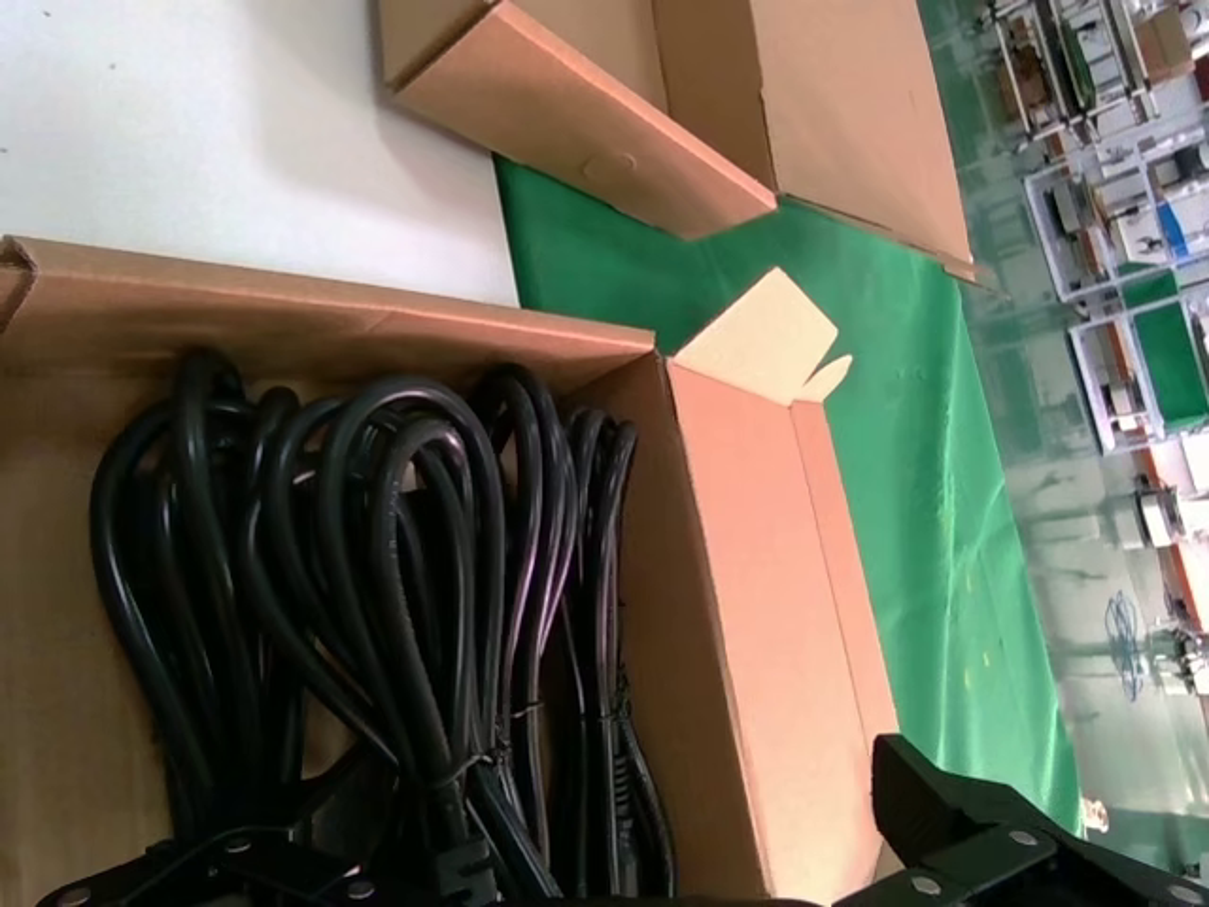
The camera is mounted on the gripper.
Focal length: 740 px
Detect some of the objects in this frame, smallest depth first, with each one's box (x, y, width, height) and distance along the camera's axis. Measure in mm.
- black power cable: [91, 351, 583, 552]; 165 mm
- brown cardboard box: [0, 240, 895, 665]; 272 mm
- brown cardboard box: [380, 0, 593, 276]; 378 mm
- brown cardboard box: [1135, 6, 61, 77]; 4157 mm
- white metal cart: [1069, 291, 140, 163]; 4241 mm
- white metal cart: [1024, 125, 185, 179]; 4394 mm
- white metal cart: [984, 0, 174, 151]; 4443 mm
- brown cardboard box: [997, 47, 53, 74]; 4544 mm

